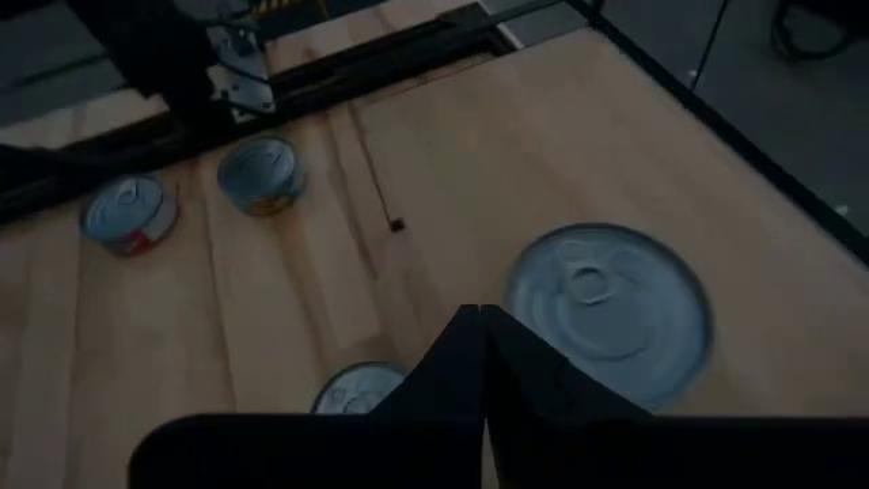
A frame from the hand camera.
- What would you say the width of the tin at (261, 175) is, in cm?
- The true width of the tin at (261, 175) is 7.9 centimeters.
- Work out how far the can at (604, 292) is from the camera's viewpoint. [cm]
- Seen from the camera, the can at (604, 292) lies at a depth of 19.1 centimeters.
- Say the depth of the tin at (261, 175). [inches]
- Relative to the camera, the tin at (261, 175) sits at a depth of 17.9 inches.
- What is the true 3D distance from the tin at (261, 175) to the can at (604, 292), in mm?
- Going straight from the tin at (261, 175) to the can at (604, 292) covers 377 millimeters.
